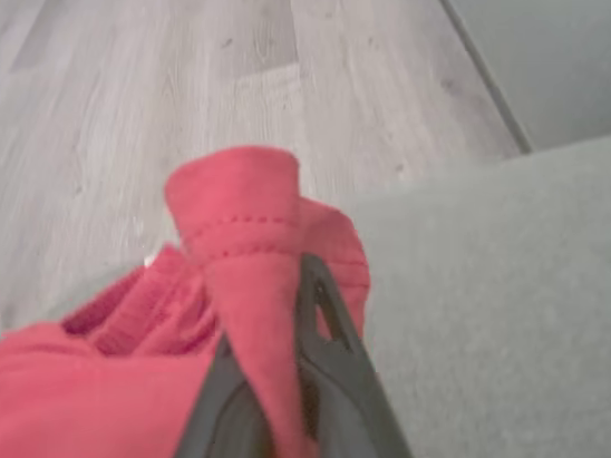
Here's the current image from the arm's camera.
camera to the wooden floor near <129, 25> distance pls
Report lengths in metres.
1.306

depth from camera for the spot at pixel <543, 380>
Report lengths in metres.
0.197

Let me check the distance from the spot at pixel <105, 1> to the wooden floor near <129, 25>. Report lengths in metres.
0.212

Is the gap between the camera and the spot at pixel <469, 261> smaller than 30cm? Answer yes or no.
yes

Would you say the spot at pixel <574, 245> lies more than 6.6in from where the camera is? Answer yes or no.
yes

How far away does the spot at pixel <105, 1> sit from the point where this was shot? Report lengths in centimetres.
144.2

